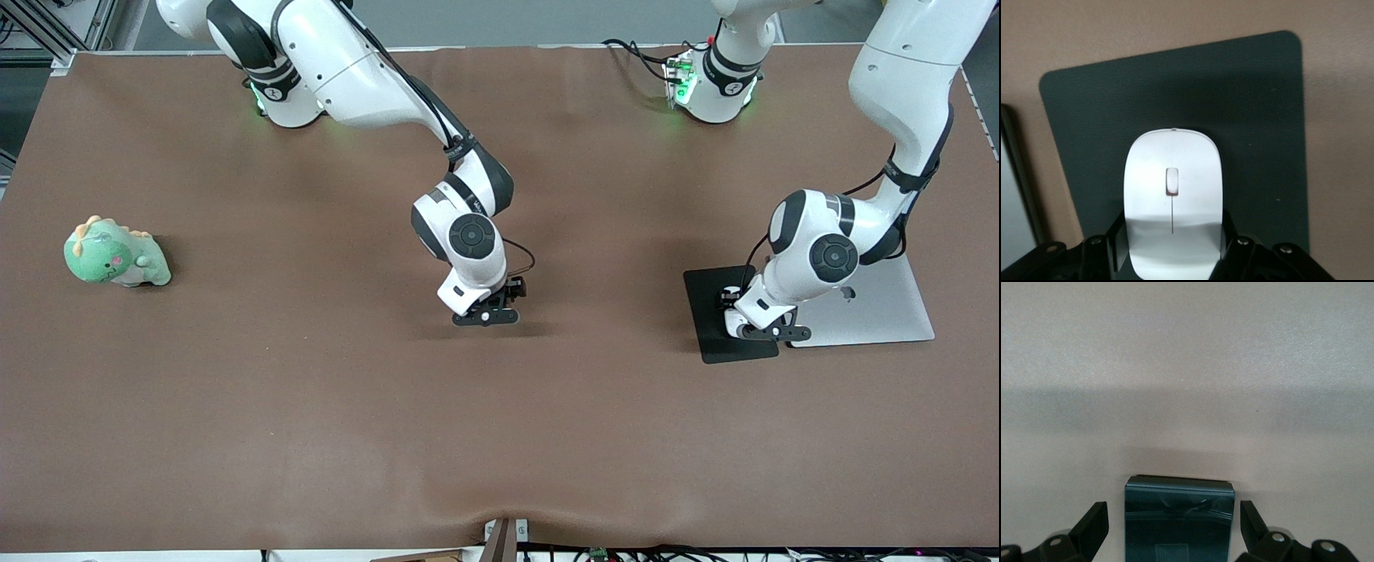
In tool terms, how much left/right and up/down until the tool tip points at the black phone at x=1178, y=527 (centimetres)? About 0.4 cm right and 0.3 cm down.
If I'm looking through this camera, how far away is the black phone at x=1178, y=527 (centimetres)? 14.1 cm.
